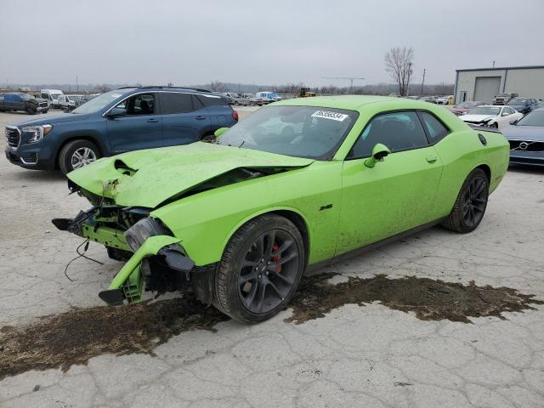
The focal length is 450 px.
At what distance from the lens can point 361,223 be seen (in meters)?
3.77

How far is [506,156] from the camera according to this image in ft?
18.9

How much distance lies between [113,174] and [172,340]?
4.66ft

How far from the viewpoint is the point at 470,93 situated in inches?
2308

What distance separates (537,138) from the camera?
9422 millimetres

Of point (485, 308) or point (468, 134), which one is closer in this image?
point (485, 308)

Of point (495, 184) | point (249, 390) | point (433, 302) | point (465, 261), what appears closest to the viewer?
point (249, 390)

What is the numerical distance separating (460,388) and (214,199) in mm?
1838

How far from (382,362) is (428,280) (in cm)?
144

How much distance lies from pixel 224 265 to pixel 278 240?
52 centimetres

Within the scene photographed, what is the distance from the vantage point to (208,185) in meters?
3.08

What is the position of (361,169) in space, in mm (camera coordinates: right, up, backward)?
(745, 286, -3705)

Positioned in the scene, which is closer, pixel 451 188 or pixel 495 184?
pixel 451 188

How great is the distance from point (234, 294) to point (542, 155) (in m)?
8.78

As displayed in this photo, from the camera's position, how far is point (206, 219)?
2781mm

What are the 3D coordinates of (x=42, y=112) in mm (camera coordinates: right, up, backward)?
(-17276, 6866, -33500)

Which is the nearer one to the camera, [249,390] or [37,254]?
[249,390]

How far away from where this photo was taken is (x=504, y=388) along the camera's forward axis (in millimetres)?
2547

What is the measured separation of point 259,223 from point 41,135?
642 cm

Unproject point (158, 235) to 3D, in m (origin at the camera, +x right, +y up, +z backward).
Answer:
(-0.69, -0.19, -2.70)

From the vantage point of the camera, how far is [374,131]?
401 centimetres

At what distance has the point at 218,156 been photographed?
359 cm

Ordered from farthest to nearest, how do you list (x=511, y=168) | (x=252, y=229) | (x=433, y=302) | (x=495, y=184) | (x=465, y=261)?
1. (x=511, y=168)
2. (x=495, y=184)
3. (x=465, y=261)
4. (x=433, y=302)
5. (x=252, y=229)
